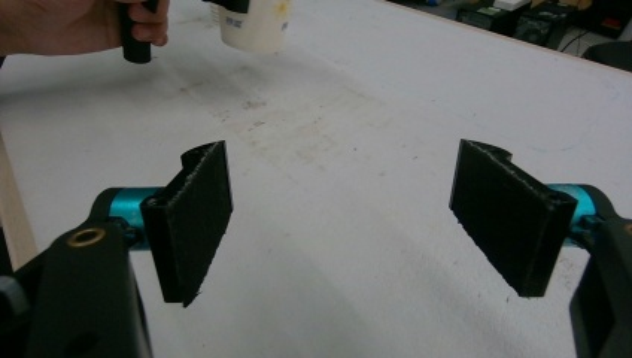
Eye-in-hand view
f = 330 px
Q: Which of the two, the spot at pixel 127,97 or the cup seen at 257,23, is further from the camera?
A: The spot at pixel 127,97
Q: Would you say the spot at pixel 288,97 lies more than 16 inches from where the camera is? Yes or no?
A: No
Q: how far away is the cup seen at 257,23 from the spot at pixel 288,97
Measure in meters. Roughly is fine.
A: 0.07 meters
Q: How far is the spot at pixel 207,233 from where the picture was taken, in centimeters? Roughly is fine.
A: 9 centimeters
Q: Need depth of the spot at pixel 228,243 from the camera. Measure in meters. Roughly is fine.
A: 0.18 meters
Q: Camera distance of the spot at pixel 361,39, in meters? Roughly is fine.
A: 0.40 meters
